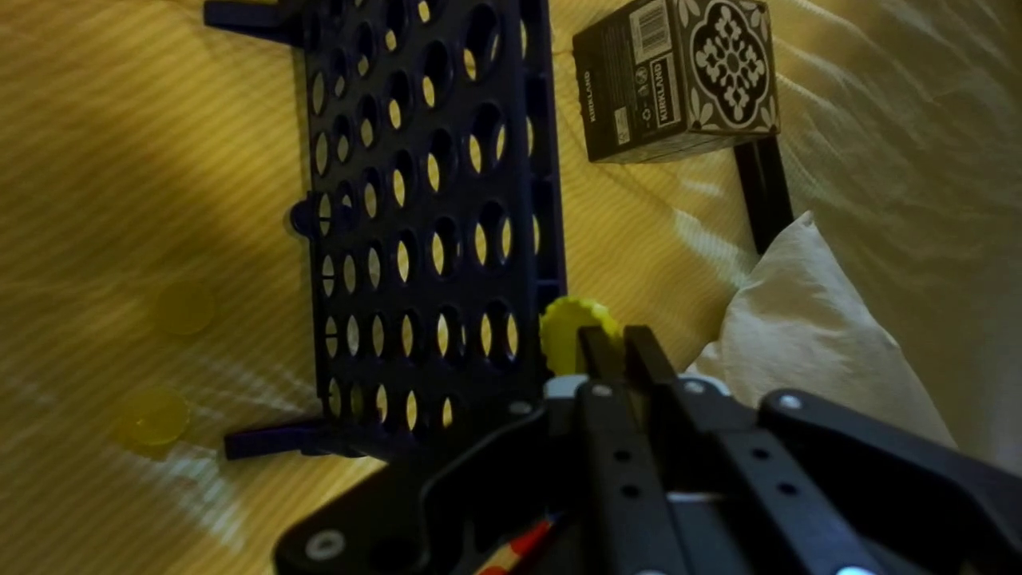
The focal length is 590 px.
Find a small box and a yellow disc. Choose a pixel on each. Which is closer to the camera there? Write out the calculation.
Small box: pixel (675, 54), depth: about 44.7 cm
Yellow disc: pixel (572, 312), depth: about 17.4 cm
Depths: 17.4 < 44.7
Closer: yellow disc
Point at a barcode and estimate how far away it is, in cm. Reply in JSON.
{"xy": [651, 33], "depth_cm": 45.8}
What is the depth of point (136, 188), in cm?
32.6
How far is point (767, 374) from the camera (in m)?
0.518
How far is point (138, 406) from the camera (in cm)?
32.2
